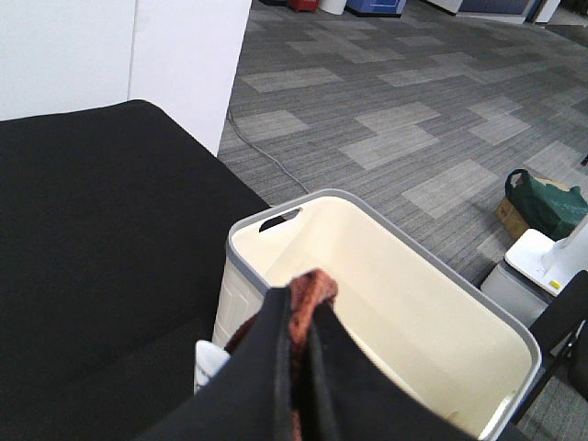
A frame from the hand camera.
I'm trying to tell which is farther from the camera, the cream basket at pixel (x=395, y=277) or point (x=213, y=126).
I'd go with point (x=213, y=126).

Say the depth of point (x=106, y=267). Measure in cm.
Around 72.7 cm.

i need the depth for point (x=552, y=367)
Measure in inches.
Somewhere near 55.2 in.

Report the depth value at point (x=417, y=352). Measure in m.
It's roughly 0.699 m from the lens.

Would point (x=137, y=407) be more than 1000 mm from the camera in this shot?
No.

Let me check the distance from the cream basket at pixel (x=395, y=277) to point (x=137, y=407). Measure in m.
Roughly 0.403 m in a straight line.

